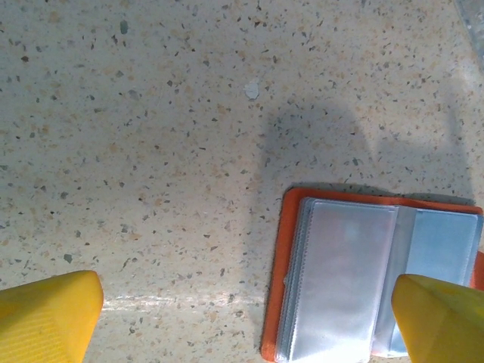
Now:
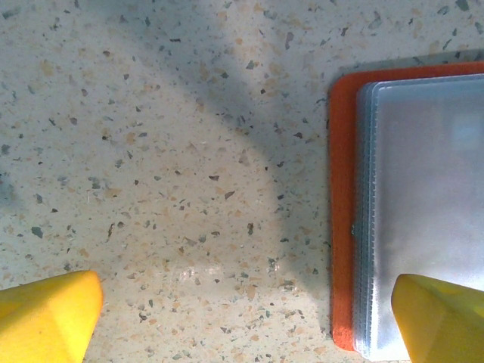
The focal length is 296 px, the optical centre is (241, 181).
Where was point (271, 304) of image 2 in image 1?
[225, 325]
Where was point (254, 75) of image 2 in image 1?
[244, 177]
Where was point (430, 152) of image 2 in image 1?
[332, 239]
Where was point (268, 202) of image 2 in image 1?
[237, 256]
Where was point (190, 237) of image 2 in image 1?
[182, 273]
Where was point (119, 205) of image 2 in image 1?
[137, 246]
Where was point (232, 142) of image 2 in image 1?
[223, 215]
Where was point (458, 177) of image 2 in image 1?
[344, 255]
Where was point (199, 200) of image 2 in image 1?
[193, 249]
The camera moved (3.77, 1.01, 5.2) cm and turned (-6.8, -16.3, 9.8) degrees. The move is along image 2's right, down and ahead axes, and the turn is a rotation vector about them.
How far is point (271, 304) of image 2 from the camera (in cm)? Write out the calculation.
In image 1: (225, 325)
Lens distortion: small
Without the rotation = (225, 325) rotated by (6.8, 16.3, -9.8) degrees = (331, 281)
Disparity in x = 331 - 271 = 60 px
Pixels from centre = 331 - 241 = 90 px
Depth = (focal length × move right - pixels from centre × move ahead) / disparity = (296 × 3.77 - 90 × 5.2) / 60 = (1115.92 - 468) / 60 = 647.92 / 60 = 10.8 cm
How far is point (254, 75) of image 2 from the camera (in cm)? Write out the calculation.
In image 1: (244, 177)
Lens distortion: small
Without the rotation = (244, 177) rotated by (6.8, 16.3, -9.8) degrees = (327, 133)
Disparity in x = 327 - 254 = 73 px
Pixels from centre = 327 - 241 = 86 px
Depth = (focal length × move right - pixels from centre × move ahead) / disparity = (296 × 3.77 - 86 × 5.2) / 73 = (1115.92 - 447.2) / 73 = 668.72 / 73 = 9.2 cm
